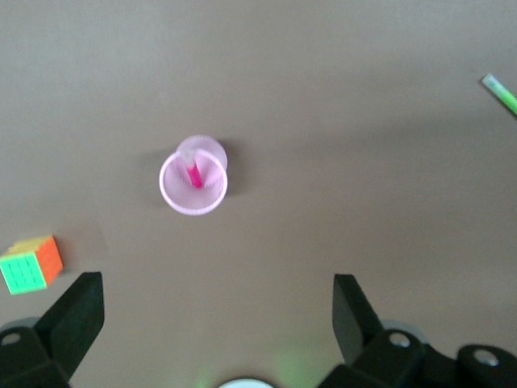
To be aimed dead at the pink marker seen at column 187, row 156, I should move in my camera view up.
Counting only the direction the gripper points, the pink cup seen at column 190, row 200 is ahead of the jaw tips by 15.7 in.
Aligning the TCP with the pink cup seen at column 190, row 200 requires a shift to the left.
